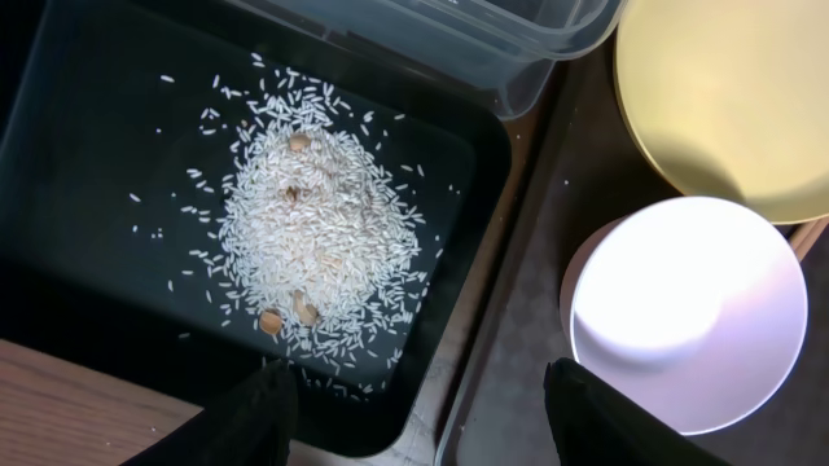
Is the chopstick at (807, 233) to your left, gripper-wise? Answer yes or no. No
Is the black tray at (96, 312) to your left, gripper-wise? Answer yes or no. Yes
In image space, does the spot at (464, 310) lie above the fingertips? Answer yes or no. Yes.
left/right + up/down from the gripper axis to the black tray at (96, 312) Shift 18.3 cm left and 7.3 cm down.
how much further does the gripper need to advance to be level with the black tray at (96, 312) The black tray at (96, 312): 12.3 cm.
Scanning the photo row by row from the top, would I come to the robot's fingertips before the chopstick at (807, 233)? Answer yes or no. No.
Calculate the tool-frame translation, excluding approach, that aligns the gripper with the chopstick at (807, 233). The gripper should go 23.4 cm right and 3.8 cm down.
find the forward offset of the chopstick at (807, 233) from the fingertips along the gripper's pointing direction Around 15.4 cm forward.
